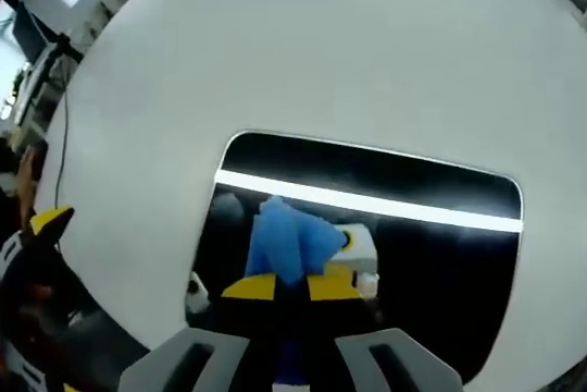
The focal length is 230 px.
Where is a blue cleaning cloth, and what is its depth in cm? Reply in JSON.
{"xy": [292, 242], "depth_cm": 10.9}
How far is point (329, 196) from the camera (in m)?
0.143
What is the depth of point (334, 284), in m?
0.090
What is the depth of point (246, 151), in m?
0.169
